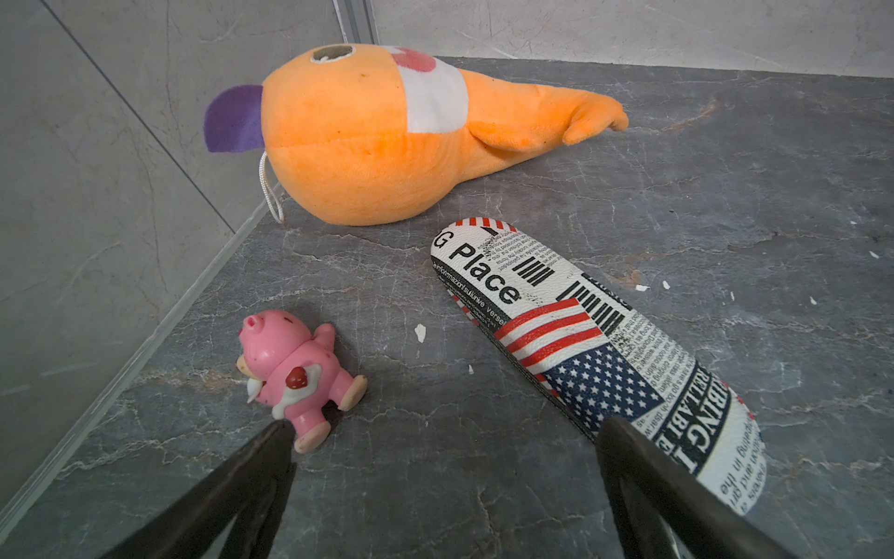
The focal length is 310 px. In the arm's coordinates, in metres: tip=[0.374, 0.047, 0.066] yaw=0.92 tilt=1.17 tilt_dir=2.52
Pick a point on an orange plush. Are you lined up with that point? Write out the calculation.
Orange plush: pixel (387, 146)
Spot straight below the gripper: (453, 474)
Gap right in the picture ~ -0.027 m
Gap up in the picture ~ 0.118 m
Picture right, in the arm's axes = (cos(yaw), sin(yaw)) = (cos(0.92), sin(0.92)) = (0.606, 0.796)
Picture up, in the arm's axes = (-sin(yaw), cos(yaw)) = (-0.796, 0.606)
Move = gap right * picture right + gap up * picture up = -0.027 * (0.606, 0.796) + 0.118 * (-0.796, 0.606) = (-0.110, 0.050) m
Goal = tip + move = (0.374, 0.047) + (-0.110, 0.050) = (0.264, 0.097) m
Distance to move = sqrt((-0.110)**2 + 0.050**2) = 0.121 m
Lined up (within 0.02 m)? 0.121 >= 0.02, so no
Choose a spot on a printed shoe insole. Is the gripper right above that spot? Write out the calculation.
Printed shoe insole: pixel (580, 337)
Spot straight below the gripper: (453, 474)
Gap right in the picture ~ 0.056 m
Gap up in the picture ~ 0.041 m
Picture right, in the arm's axes = (cos(yaw), sin(yaw)) = (cos(0.92), sin(0.92)) = (0.606, 0.796)
Picture up, in the arm's axes = (-sin(yaw), cos(yaw)) = (-0.796, 0.606)
Move = gap right * picture right + gap up * picture up = 0.056 * (0.606, 0.796) + 0.041 * (-0.796, 0.606) = (0.001, 0.069) m
Goal = tip + move = (0.374, 0.047) + (0.001, 0.069) = (0.375, 0.116) m
Distance to move = sqrt(0.001**2 + 0.069**2) = 0.069 m
Lined up (within 0.02 m)? 0.069 >= 0.02, so no
